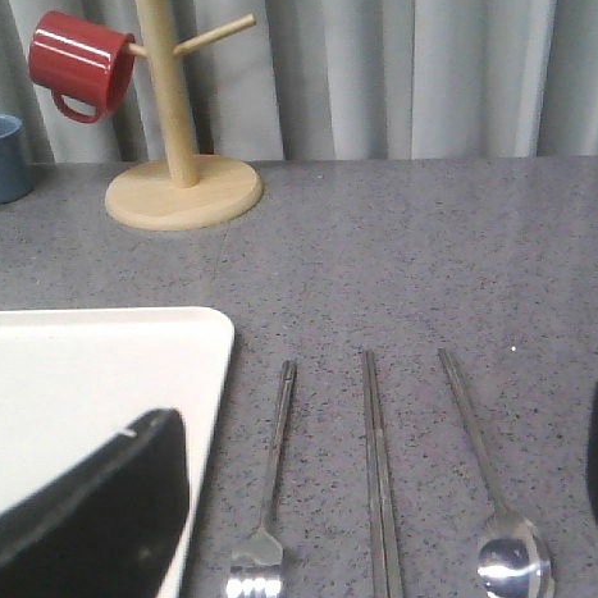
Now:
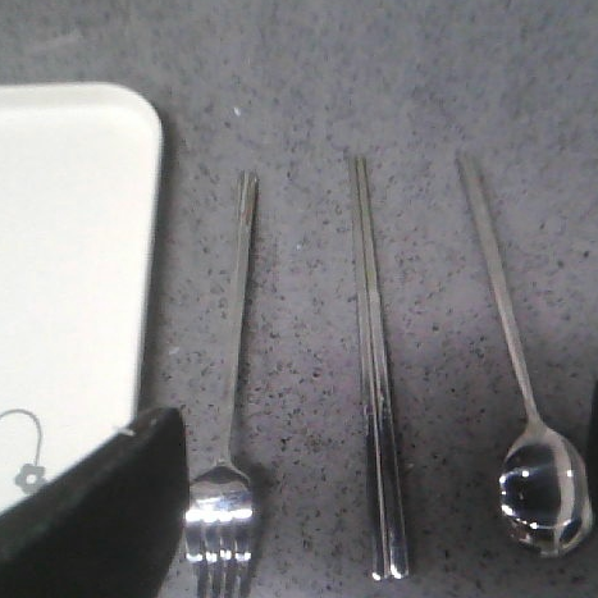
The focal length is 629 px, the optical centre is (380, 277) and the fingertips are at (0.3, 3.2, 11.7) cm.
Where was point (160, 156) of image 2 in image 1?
[231, 347]
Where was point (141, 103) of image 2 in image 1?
[222, 316]
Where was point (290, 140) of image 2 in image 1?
[320, 342]
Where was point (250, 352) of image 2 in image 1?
[284, 471]
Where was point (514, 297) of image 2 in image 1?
[483, 436]
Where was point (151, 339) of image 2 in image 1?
[211, 463]
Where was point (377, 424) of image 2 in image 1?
[380, 513]
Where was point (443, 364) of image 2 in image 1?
[432, 479]
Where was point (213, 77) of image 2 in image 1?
[270, 308]
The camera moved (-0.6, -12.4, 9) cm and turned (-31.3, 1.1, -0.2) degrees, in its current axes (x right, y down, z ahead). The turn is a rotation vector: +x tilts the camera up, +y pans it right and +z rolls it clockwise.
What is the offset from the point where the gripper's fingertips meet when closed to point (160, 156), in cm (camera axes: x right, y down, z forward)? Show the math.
Match in image 1: (231, 347)
Lens distortion: small
With the camera's turn undone = (231, 347) rotated by (31.3, -1.1, 0.2) degrees = (203, -17)
Disparity in y = -17 - 156 = -173 px
Pixels from centre = -17 - 277 = -294 px
Depth = (focal length * move down - pixels from centre * move ahead) / disparity = (629 * (-12.4) - (-294) * 9) / (-173) = (-7799.6 - (-2646)) / (-173) = -5153.6 / (-173) = 29.8 cm
Right of the camera = (x - centre x) * depth / focal length = (160 - 380) * 29.8 / 629 = -10.4 cm
Down from the camera = (y - centre y) * depth / focal length = (156 - 277) * 29.8 / 629 = -5.7 cm
Offset = (right, down, depth) - fingertips = (-10.4, -5.7, 29.8) - (0.3, 3.2, 11.7) = (-10.7, -8.9, 18.1) cm
Between the fingers? no
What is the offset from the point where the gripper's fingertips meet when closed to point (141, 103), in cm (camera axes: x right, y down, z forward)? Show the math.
Match in image 1: (222, 316)
Lens distortion: small
With the camera's turn undone = (222, 316) rotated by (31.3, -1.1, 0.2) degrees = (188, -56)
Disparity in y = -56 - 103 = -159 px
Pixels from centre = -56 - 277 = -333 px
Depth = (focal length * move down - pixels from centre * move ahead) / disparity = (629 * (-12.4) - (-333) * 9) / (-159) = (-7799.6 - (-2997)) / (-159) = -4802.6 / (-159) = 30.2 cm
Right of the camera = (x - centre x) * depth / focal length = (141 - 380) * 30.2 / 629 = -11.5 cm
Down from the camera = (y - centre y) * depth / focal length = (103 - 277) * 30.2 / 629 = -8.4 cm
Offset = (right, down, depth) - fingertips = (-11.5, -8.4, 30.2) - (0.3, 3.2, 11.7) = (-11.8, -11.6, 18.5) cm
Between the fingers? no
